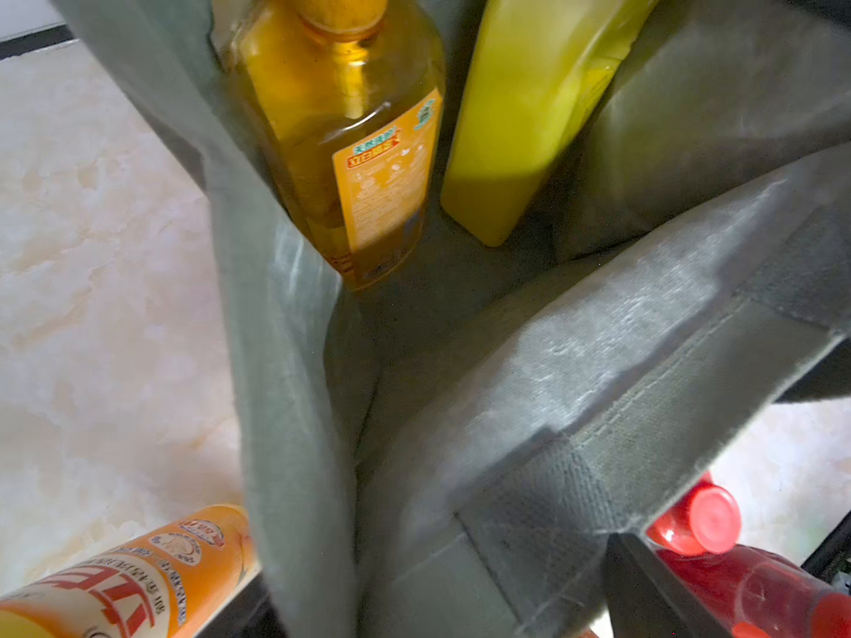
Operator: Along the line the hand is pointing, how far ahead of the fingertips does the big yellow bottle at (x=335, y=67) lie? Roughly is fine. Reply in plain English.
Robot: For the fingertips to be even with the big yellow bottle at (x=335, y=67), the arm must advance 12 centimetres.
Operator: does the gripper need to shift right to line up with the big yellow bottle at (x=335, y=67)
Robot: nope
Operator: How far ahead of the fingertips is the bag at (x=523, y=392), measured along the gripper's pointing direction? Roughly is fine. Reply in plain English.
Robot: The along-axis distance from the fingertips to the bag at (x=523, y=392) works out to 3 centimetres.
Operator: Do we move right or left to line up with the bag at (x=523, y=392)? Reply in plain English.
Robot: In the photo, the bag at (x=523, y=392) is found to the right of the gripper.
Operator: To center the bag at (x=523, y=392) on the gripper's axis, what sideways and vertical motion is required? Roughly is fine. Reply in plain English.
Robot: The in-plane displacement from the gripper axis to the bag at (x=523, y=392) amounts to 2 centimetres right and 3 centimetres up.
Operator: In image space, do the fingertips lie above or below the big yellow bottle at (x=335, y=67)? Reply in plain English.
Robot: The fingertips appear below the big yellow bottle at (x=335, y=67) in the camera image.
